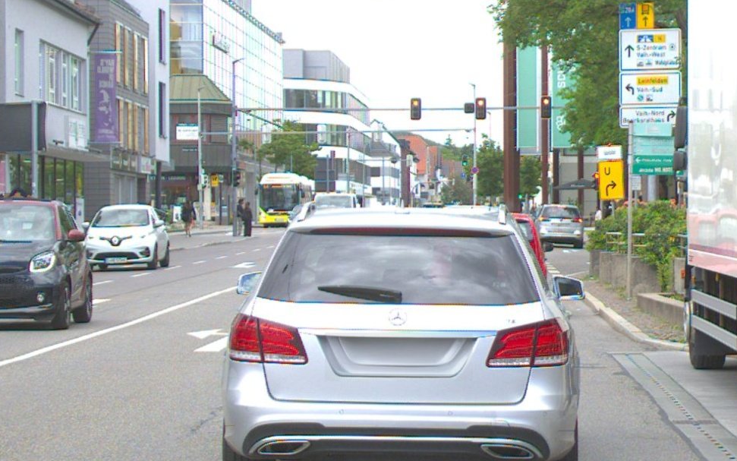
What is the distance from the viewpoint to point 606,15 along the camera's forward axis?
6832cm

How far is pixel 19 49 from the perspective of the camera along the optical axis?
7471cm

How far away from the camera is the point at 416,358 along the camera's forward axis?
12.3m

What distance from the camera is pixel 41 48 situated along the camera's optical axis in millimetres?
77677

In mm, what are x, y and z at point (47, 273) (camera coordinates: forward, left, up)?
(31023, 3801, -511)

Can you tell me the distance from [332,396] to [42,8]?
66842 mm

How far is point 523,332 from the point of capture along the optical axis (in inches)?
483

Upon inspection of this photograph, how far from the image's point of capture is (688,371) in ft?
78.2

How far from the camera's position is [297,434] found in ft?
40.1

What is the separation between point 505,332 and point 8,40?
62151 mm

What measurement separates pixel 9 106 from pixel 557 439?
62.0 m

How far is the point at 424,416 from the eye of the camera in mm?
12208

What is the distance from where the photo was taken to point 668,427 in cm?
1796

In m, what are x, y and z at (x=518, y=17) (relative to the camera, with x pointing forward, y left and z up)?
(64.89, -3.75, 5.27)

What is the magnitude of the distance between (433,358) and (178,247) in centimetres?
4961

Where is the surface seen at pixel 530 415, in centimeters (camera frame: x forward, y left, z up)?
(1226, -77, -87)
